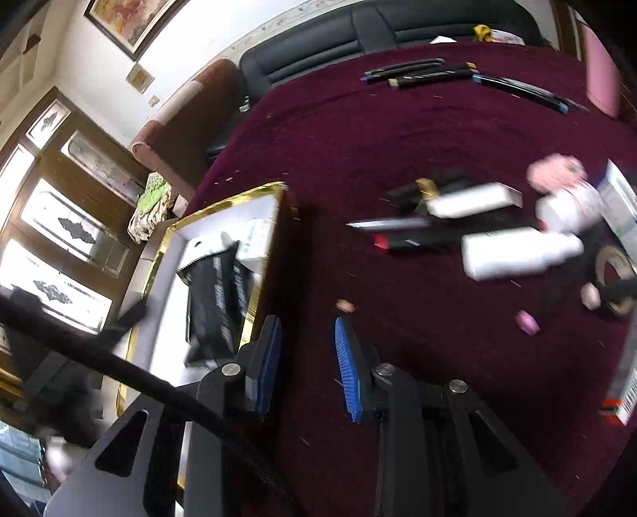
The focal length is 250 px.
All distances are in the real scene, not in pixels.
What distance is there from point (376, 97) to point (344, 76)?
14.8cm

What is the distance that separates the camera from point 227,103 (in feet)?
4.16

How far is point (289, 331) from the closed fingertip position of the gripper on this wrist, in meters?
0.07

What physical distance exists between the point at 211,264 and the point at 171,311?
0.418 feet

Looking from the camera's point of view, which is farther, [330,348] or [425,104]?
[425,104]

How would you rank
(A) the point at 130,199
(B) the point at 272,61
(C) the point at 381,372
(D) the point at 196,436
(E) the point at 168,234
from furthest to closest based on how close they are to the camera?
(A) the point at 130,199, (B) the point at 272,61, (E) the point at 168,234, (C) the point at 381,372, (D) the point at 196,436

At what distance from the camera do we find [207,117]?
118.3 cm

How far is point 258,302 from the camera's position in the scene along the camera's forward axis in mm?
183

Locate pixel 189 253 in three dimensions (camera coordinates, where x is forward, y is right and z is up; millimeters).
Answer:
(332, -171, 12)

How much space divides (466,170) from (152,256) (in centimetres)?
136.5

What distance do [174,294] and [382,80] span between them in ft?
1.53

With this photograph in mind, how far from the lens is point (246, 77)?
1.17 m

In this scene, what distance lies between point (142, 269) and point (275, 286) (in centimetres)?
263.4

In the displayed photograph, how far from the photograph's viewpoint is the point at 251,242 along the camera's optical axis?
0.22m

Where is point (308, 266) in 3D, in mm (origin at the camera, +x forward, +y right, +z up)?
(217, 2, -5)

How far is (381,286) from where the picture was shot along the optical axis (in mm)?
175

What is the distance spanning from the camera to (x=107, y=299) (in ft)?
6.76

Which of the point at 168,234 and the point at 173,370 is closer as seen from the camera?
the point at 173,370

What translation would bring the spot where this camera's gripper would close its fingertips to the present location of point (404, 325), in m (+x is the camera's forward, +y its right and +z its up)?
(0.023, 0.064, -0.007)

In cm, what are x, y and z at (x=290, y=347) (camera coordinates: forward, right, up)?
(18.8, -1.3, -6.9)

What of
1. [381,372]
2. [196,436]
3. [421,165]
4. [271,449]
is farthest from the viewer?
[421,165]

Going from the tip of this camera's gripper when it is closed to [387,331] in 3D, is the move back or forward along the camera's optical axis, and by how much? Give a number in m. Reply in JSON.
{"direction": "forward", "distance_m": 0.028}

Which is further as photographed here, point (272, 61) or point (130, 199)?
point (130, 199)

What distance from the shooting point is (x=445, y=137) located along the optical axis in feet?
0.66

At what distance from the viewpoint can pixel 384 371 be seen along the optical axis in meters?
0.08

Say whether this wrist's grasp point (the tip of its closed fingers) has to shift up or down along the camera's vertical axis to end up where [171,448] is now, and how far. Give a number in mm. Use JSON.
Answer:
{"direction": "down", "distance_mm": 18}

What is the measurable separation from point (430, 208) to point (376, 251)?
2.16 inches
